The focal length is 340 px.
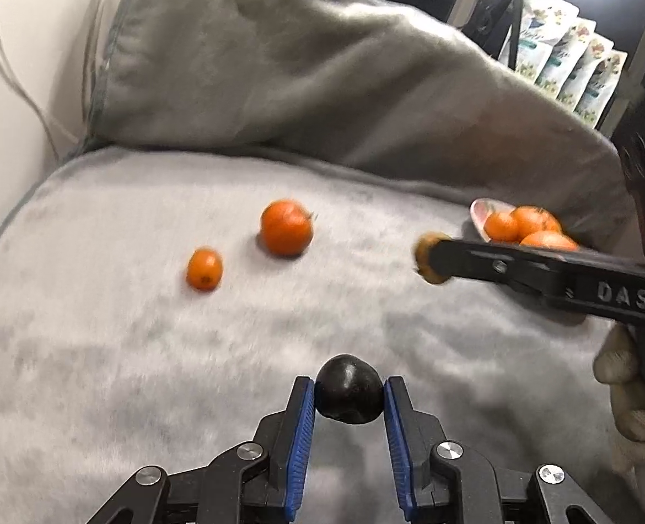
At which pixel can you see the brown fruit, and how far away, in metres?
[425, 250], 0.173 metres

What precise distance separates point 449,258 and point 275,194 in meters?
0.193

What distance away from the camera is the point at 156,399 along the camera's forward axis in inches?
5.45

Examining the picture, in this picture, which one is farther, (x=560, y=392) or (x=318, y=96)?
(x=318, y=96)

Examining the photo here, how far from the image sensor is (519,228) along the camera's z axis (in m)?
0.328

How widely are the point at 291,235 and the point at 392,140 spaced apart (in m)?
0.207

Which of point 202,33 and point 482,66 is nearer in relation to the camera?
point 202,33

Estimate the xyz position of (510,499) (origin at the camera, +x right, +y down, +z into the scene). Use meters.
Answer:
(0.043, 0.055, 0.055)

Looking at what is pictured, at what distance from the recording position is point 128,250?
210 mm

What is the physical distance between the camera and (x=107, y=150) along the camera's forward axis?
0.293m

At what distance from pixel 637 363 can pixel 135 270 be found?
0.967 feet

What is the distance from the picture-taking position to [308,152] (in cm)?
37.8

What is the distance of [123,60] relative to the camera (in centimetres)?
24.7

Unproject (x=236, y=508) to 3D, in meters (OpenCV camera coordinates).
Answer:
(-0.019, 0.051, 0.055)

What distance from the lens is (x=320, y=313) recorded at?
213 millimetres

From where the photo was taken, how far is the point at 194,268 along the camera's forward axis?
19.8 cm

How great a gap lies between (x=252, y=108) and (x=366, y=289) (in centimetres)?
21.8

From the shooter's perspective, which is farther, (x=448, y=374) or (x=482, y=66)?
(x=482, y=66)
